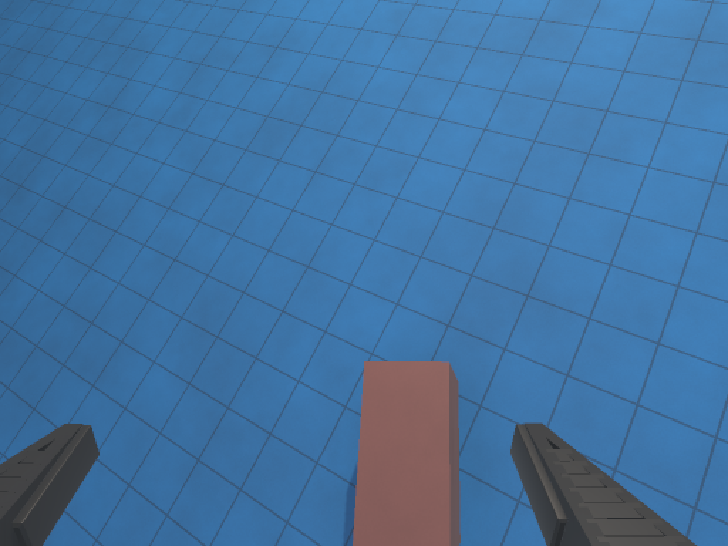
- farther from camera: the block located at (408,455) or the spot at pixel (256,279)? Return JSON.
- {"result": "spot at pixel (256,279)"}
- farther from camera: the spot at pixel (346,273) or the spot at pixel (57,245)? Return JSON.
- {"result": "spot at pixel (57,245)"}
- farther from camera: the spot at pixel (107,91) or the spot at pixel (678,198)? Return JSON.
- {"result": "spot at pixel (107,91)"}
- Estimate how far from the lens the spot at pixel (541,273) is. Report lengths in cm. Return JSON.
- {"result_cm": 28.7}
